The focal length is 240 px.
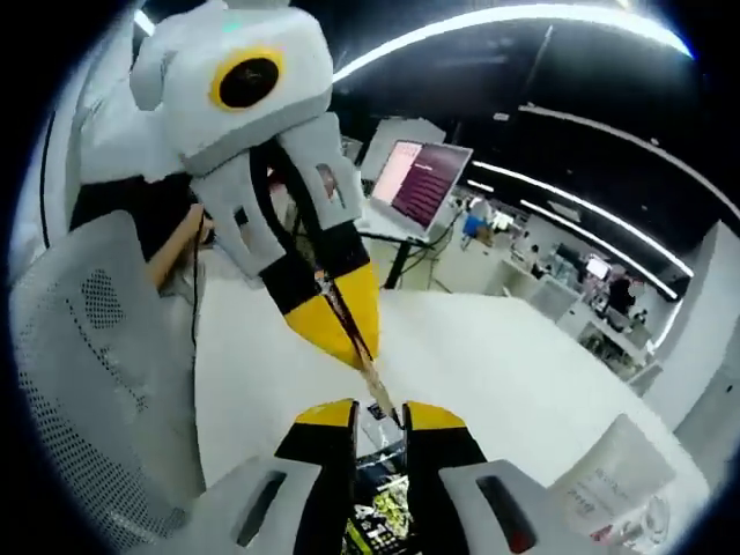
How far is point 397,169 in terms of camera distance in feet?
2.280

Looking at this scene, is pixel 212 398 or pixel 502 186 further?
pixel 502 186

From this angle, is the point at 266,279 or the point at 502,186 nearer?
the point at 266,279

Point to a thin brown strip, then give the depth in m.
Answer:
(352, 335), 0.112 m

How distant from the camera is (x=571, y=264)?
386.9 cm

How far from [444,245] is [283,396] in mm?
3173

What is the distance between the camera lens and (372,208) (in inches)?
27.03

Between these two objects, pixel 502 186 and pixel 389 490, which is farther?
pixel 502 186

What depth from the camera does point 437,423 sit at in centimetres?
8.6

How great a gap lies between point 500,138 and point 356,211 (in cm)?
473.4

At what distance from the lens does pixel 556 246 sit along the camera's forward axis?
4.187 m

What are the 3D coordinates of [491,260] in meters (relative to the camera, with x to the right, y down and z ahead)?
(1.161, -0.306, 2.467)

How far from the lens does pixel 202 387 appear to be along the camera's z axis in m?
0.185

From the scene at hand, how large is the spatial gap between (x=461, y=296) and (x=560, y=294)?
132.1cm

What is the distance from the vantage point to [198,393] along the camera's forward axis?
177 millimetres

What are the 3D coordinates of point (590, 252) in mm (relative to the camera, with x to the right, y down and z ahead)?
(4076, -720, 3544)

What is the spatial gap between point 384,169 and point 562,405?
2.746ft

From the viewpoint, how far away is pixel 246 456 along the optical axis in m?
0.150
